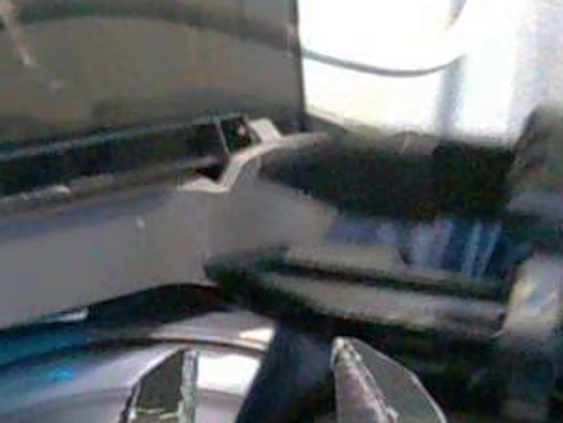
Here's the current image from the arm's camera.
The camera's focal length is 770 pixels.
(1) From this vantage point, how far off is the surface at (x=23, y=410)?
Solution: 49.2 centimetres
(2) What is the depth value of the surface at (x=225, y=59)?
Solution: 48.6 centimetres
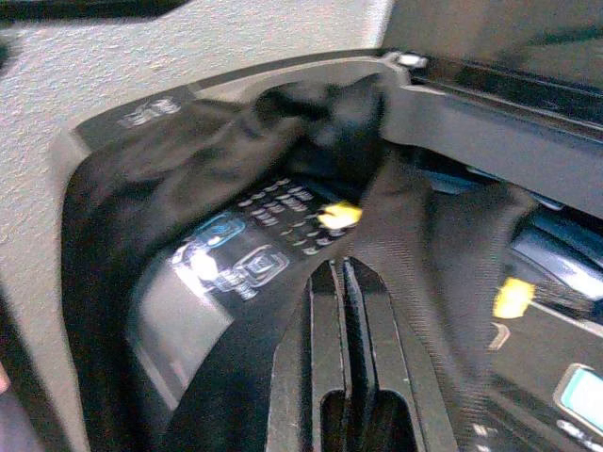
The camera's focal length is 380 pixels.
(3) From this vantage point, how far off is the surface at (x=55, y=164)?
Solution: 26.8 centimetres
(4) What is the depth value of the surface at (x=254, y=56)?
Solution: 53.5 centimetres
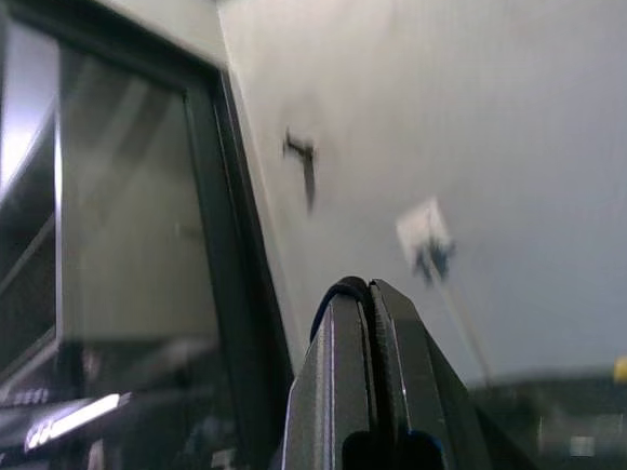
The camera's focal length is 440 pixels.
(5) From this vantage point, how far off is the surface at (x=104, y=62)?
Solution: 88.4 centimetres
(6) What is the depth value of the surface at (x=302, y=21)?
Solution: 96.9 centimetres
